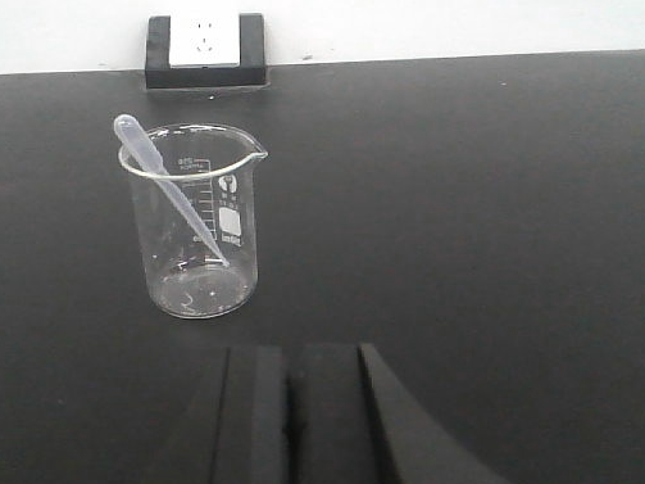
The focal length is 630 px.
> How far off is the spot at (177,153) from the spot at (525,320) (m)?
0.230 m
> Depth estimate for the spot at (525,320), please. Report lengths in m.
0.372 m
> Would you say the spot at (376,421) lies more than 0.2 m from where the camera is?
no
